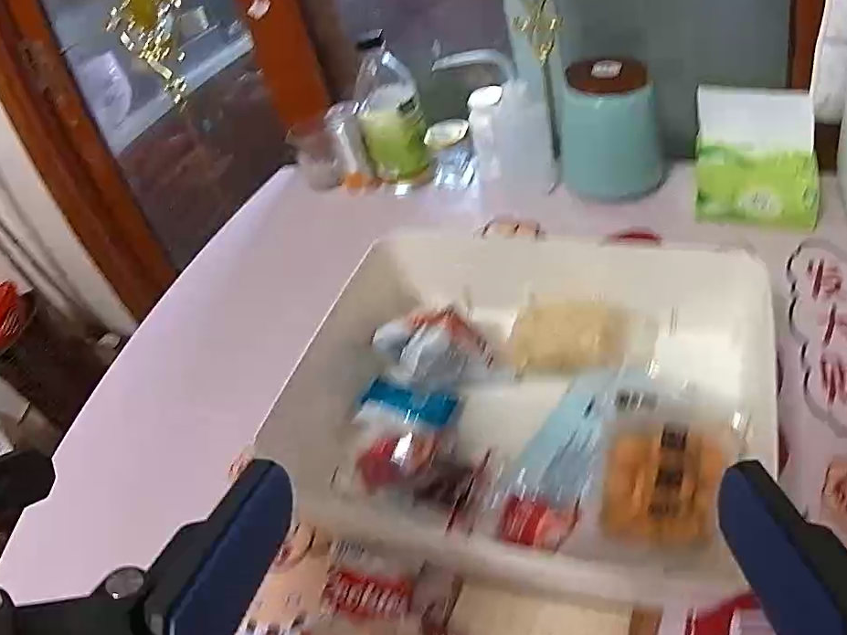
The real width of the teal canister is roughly 4.0 in.
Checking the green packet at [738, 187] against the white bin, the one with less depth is the white bin.
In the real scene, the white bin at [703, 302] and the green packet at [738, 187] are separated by 6.3 in, point to point.
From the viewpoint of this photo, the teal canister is 20.5 in away.
